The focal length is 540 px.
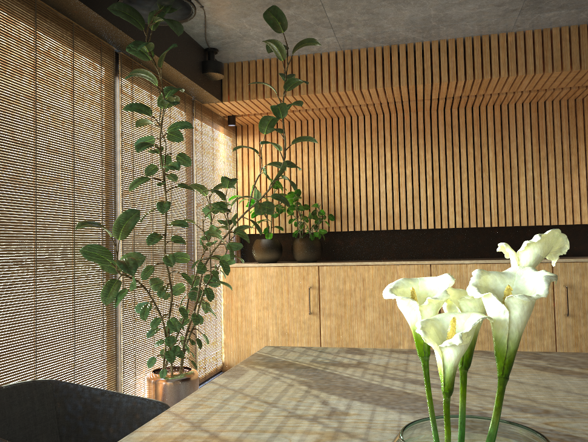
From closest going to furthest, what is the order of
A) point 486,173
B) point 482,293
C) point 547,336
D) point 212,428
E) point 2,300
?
point 482,293 < point 212,428 < point 2,300 < point 547,336 < point 486,173

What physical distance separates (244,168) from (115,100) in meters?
2.82

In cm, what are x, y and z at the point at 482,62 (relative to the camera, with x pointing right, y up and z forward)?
(188, 158, 537)

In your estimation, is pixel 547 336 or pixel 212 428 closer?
pixel 212 428

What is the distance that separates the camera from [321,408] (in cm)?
174

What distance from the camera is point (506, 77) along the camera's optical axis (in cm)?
527

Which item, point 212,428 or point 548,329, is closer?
point 212,428

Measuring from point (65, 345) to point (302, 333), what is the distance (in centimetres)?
306

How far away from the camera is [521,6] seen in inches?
184

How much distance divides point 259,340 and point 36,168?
140 inches

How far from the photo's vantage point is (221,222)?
4.97m

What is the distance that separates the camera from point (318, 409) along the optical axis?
174 centimetres

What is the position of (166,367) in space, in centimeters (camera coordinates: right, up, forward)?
(-111, -128, 469)

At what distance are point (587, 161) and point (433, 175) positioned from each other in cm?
168

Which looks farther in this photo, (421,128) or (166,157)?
(421,128)

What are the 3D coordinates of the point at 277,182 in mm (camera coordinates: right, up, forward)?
(-203, 465, 6441)

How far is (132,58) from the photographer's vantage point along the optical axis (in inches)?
178

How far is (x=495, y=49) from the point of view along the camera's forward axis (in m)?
5.26

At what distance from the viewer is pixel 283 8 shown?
15.1 feet

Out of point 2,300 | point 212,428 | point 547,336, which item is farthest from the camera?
point 547,336

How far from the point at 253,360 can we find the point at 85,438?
0.78 metres

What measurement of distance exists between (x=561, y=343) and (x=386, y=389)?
432cm

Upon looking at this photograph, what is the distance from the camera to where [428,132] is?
6.49 m
